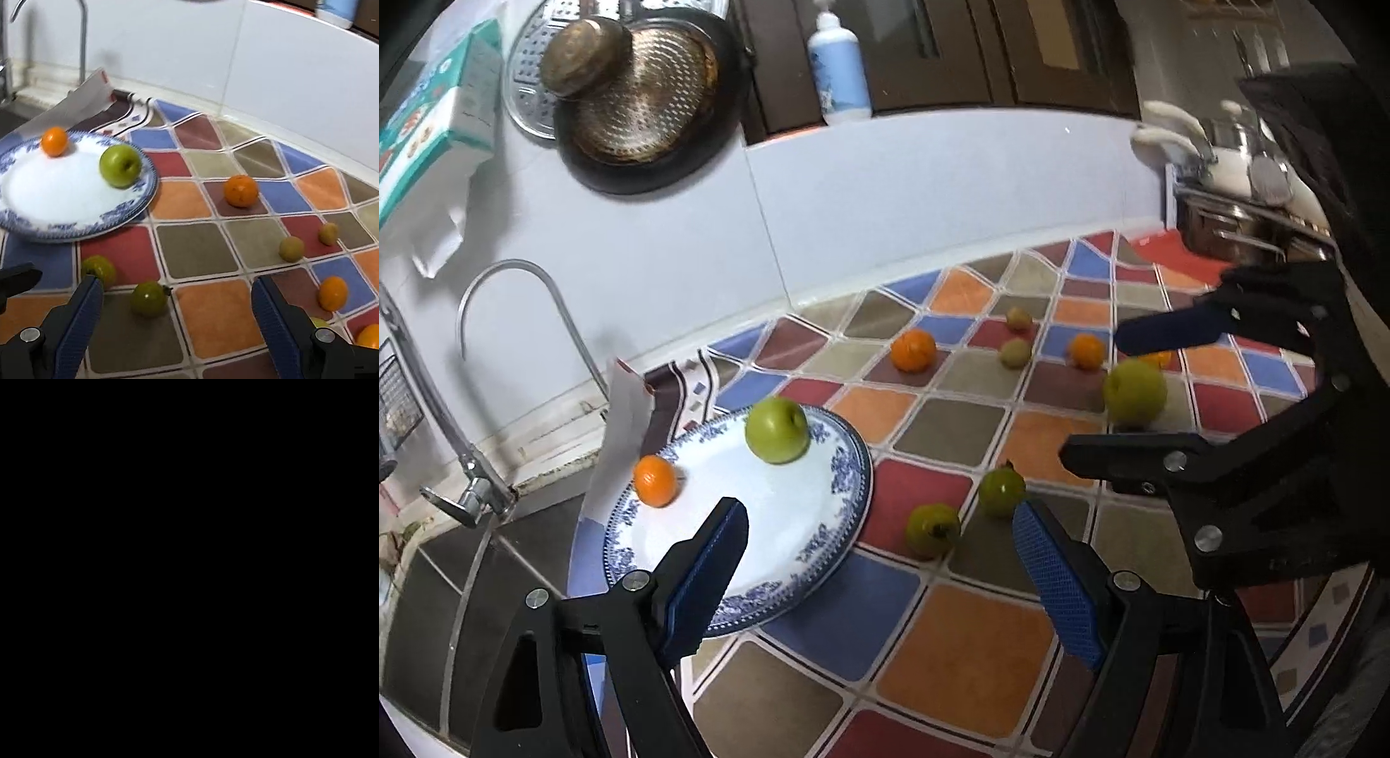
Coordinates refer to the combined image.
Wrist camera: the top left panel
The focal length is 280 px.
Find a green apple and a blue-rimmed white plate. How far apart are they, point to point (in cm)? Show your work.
Green apple: pixel (121, 165), depth ≈ 30.2 cm
Blue-rimmed white plate: pixel (24, 218), depth ≈ 25.4 cm
Gap across the image ≈ 11.0 cm
Depth gap = 30.2 - 25.4 = 4.8 cm
Total distance = √(gap across the image² + depth gap²) = √(11.0² + 4.8²) = 12.0 cm
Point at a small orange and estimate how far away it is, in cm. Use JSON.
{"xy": [55, 141], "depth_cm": 33.8}
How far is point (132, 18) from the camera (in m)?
0.419
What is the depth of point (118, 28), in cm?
44.0
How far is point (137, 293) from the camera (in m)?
0.204
